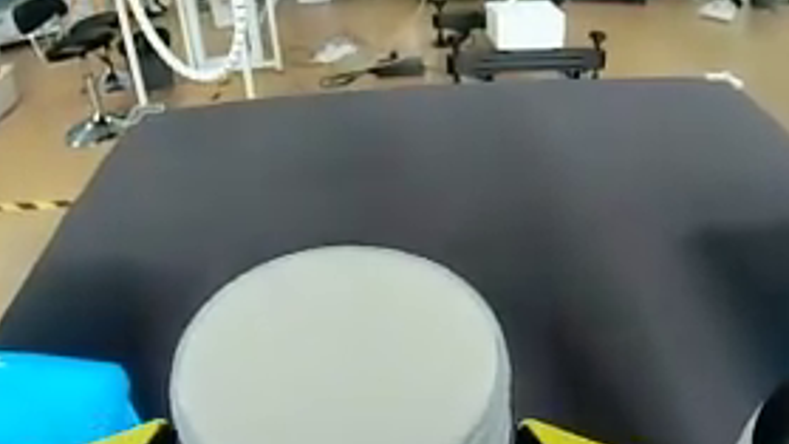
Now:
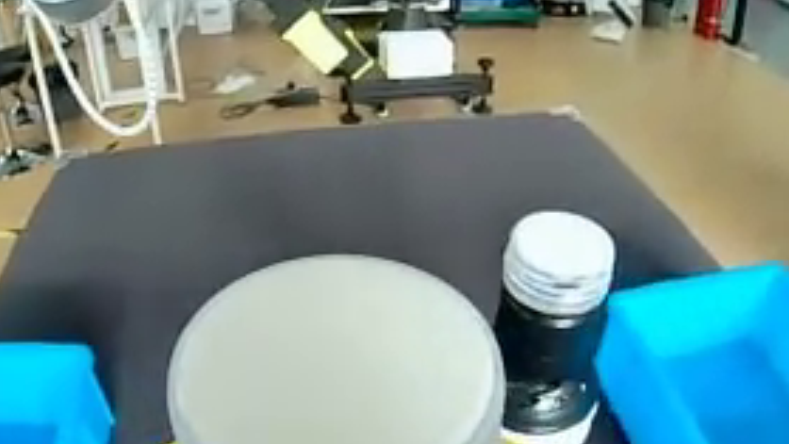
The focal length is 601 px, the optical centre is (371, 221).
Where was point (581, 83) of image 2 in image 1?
[692, 62]
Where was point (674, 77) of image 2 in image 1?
[783, 60]
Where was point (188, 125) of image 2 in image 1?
[283, 91]
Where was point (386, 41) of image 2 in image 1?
[493, 11]
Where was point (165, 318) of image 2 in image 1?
hidden
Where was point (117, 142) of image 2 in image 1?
[202, 102]
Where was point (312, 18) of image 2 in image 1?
out of view
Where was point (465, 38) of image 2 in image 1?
[573, 11]
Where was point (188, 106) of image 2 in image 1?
[285, 74]
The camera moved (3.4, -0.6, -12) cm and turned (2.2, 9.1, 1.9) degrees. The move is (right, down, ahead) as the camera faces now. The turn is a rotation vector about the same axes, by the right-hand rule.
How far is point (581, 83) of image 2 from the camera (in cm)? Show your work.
Match in image 1: (692, 62)
Lens distortion: too large to triangulate
Depth ≈ 297.9 cm
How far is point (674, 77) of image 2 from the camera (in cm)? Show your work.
Match in image 1: (783, 60)
Lens distortion: too large to triangulate
Depth ≈ 310.1 cm
